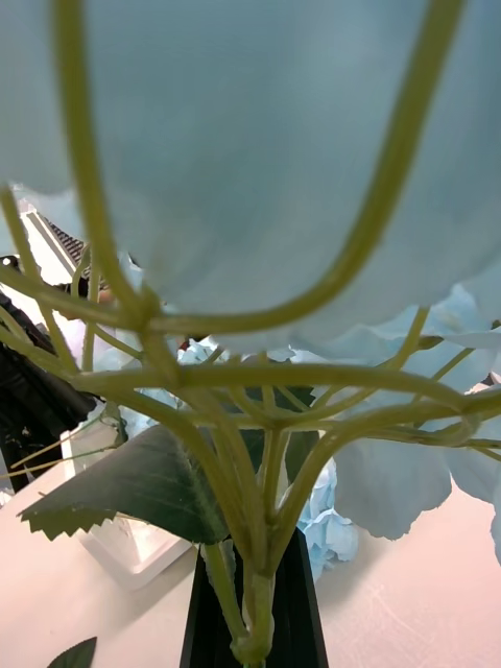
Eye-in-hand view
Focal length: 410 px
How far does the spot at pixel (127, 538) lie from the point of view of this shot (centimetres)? 55.6cm.
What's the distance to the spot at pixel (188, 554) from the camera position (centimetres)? 52.9cm.
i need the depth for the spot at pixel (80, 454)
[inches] 25.2in.
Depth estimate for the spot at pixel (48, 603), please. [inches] 22.0in.
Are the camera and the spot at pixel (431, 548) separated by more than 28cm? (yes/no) Yes.
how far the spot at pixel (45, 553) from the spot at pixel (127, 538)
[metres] 0.190m.
